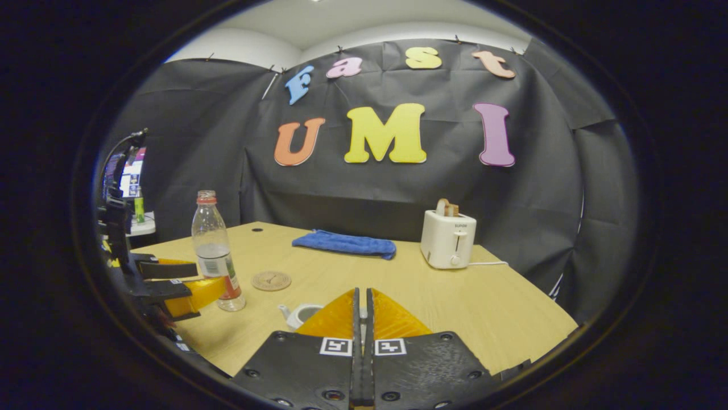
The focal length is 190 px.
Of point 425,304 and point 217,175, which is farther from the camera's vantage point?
point 217,175

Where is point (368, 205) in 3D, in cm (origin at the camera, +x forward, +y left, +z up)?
(73.9, -1.0, 2.2)

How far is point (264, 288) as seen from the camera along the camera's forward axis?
300 mm

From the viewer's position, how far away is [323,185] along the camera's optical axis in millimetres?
801

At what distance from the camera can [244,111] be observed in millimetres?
873

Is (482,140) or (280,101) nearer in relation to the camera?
(482,140)

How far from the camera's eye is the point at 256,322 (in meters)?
0.193

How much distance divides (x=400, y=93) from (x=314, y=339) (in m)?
0.940

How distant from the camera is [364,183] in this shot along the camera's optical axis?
0.745 meters

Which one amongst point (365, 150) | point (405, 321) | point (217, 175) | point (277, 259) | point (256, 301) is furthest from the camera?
point (217, 175)

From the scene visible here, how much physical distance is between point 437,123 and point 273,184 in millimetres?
871

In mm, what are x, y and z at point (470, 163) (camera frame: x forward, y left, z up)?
(574, -389, 199)

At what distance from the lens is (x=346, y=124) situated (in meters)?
0.771

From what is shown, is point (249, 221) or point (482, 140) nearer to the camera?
point (482, 140)

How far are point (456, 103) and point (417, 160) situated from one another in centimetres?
35.6

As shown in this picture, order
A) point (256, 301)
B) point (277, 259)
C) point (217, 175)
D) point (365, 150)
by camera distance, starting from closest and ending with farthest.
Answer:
point (256, 301)
point (277, 259)
point (365, 150)
point (217, 175)

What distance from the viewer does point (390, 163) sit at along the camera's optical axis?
710 mm

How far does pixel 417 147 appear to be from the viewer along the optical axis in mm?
660

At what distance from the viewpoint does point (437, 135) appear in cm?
62.2

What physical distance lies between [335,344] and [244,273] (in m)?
0.416

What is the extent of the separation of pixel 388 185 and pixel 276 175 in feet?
2.024

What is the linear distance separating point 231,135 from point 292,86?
56.3 cm

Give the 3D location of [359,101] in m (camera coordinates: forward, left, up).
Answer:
(0.747, 0.033, 0.614)
